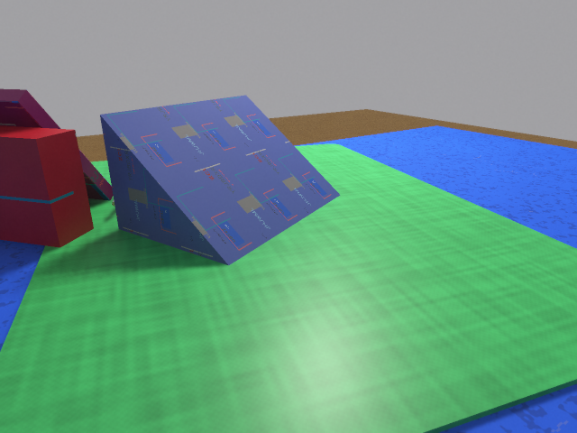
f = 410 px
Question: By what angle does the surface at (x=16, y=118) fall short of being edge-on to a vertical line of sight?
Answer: Approximately 37 degrees.

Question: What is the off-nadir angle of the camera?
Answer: Approximately 68 degrees.

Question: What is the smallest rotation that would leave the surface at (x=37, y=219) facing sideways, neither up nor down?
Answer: Approximately 0 degrees.

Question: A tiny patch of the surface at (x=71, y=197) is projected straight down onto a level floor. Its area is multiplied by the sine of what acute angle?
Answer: Approximately 0 degrees.

